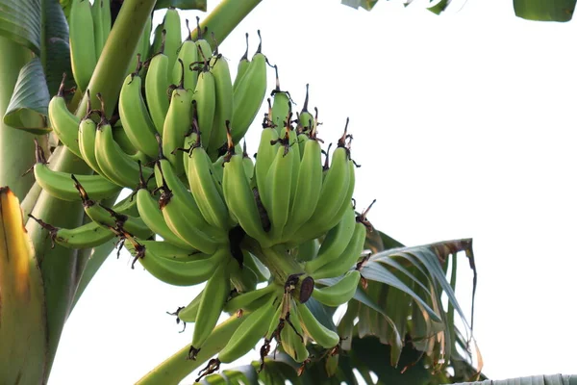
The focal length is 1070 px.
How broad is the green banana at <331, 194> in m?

around 0.04 m

